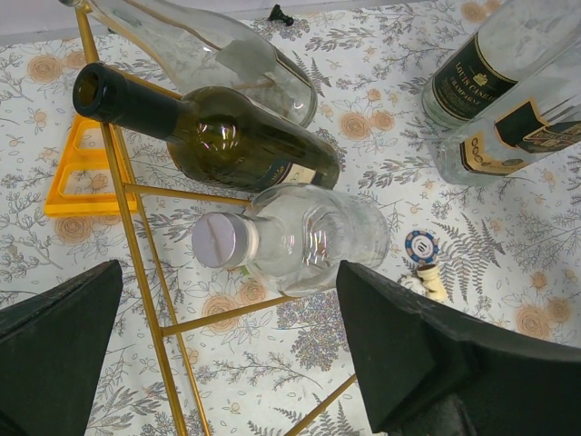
Question: Considering the dark green wine bottle and the orange triangle, which is farther from the gripper's fingertip position?
Answer: the orange triangle

Question: Toward the poker chip: must the orange triangle shift left or right in the frame?
Answer: right

Question: Seen from the camera, does the dark green wine bottle appear farther or closer than the poker chip?
Answer: closer

